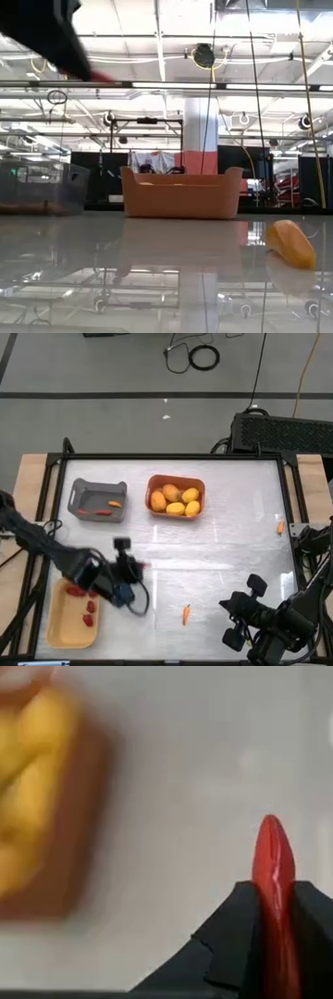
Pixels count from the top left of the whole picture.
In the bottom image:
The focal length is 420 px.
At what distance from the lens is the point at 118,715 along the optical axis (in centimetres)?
37.1

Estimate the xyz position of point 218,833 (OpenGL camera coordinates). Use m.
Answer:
(0.036, -0.001, -0.281)

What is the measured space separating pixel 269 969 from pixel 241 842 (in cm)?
18.5

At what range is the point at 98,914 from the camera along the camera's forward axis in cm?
31.8

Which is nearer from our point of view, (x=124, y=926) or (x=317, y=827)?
(x=317, y=827)

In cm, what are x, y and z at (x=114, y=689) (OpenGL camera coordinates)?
(-4.4, 12.5, -38.3)

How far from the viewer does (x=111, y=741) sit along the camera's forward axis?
0.37m

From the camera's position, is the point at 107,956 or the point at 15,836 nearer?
the point at 107,956

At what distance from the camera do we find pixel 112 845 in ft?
1.08

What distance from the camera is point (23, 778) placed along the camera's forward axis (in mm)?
331

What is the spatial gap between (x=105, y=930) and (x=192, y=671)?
21.0 cm

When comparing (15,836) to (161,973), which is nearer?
(161,973)

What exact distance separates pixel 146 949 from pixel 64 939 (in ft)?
0.25

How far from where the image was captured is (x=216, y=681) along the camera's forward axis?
1.057 feet

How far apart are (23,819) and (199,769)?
0.422 feet

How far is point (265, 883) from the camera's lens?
0.10 meters

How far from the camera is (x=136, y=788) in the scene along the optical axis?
33.4 cm
